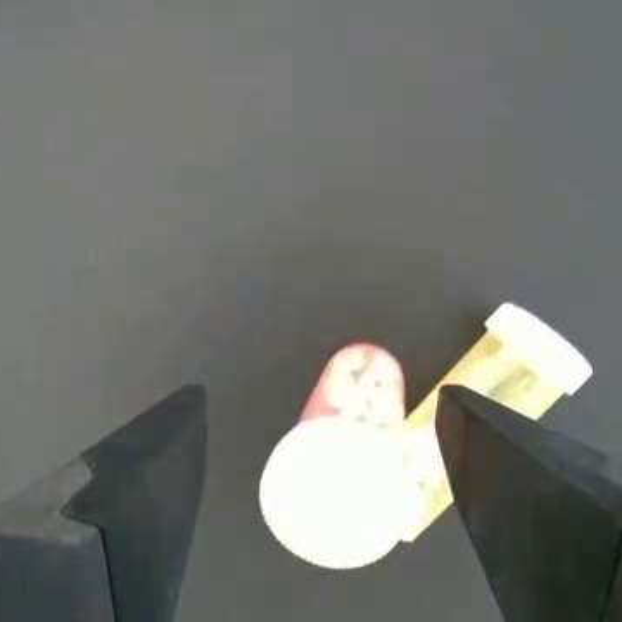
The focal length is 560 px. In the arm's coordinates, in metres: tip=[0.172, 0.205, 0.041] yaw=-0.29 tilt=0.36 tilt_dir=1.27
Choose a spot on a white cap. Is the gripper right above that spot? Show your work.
White cap: at (534, 342)
Going straight down, the gripper lands at: (304, 386)
Offset right in the image ≈ 0.054 m
Offset up in the image ≈ 0.013 m
Image right, in the arm's axes = (cos(yaw), sin(yaw)) = (cos(-0.29), sin(-0.29)) = (0.958, -0.286)
Image up, in the arm's axes = (-sin(yaw), cos(yaw)) = (0.286, 0.958)
Move = offset right · image right + offset up · image up = 0.054 · (0.958, -0.286) + 0.013 · (0.286, 0.958) = (0.055, -0.003) m
New position = tip + move = (0.172, 0.205) + (0.055, -0.003) = (0.227, 0.202) m
Length of the move = √(0.055² + (-0.003)²) = 0.055 m
Lined up (within 0.02 m)? 0.055 ≥ 0.02, so no
